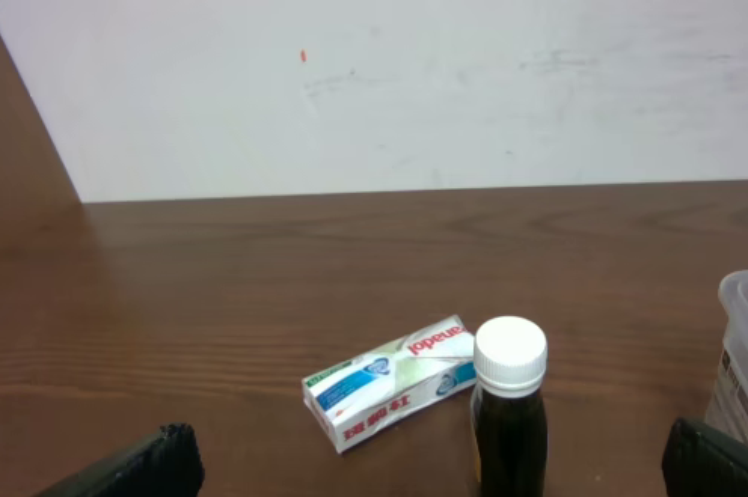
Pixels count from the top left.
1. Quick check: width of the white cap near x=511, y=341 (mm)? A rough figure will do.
Looks like 28 millimeters.
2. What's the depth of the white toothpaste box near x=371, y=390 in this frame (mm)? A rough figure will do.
Depth: 288 millimeters.
